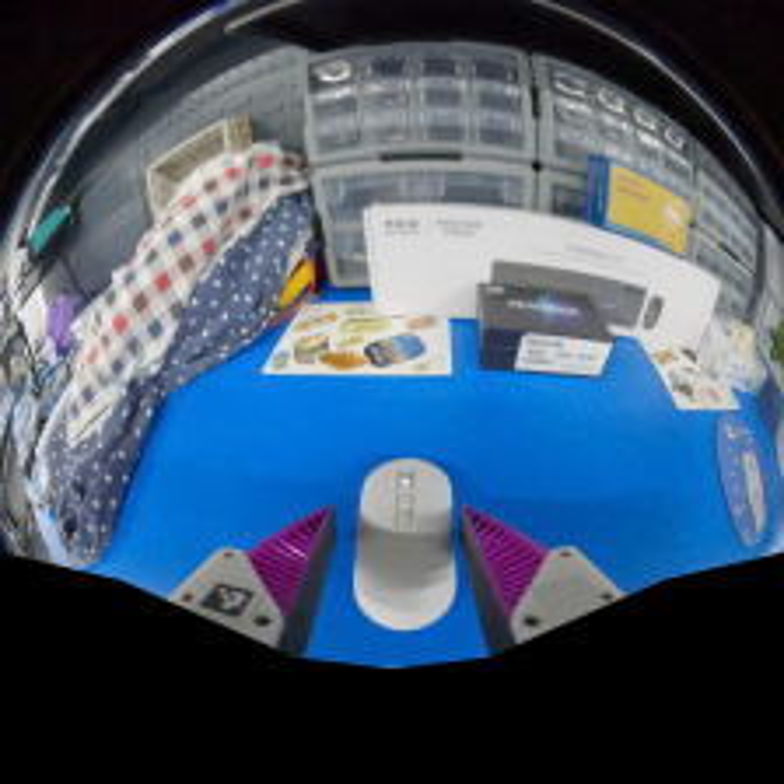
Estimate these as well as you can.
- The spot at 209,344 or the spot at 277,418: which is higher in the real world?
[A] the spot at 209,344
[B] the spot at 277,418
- A
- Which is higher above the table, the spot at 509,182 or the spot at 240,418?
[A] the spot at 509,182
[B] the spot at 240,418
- A
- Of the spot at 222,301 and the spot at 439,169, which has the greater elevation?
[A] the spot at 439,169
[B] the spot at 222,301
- A
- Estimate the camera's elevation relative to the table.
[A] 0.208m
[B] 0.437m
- A
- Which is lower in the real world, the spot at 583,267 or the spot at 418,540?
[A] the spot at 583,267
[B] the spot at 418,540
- B
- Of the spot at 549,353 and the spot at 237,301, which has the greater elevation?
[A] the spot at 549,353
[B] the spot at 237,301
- B
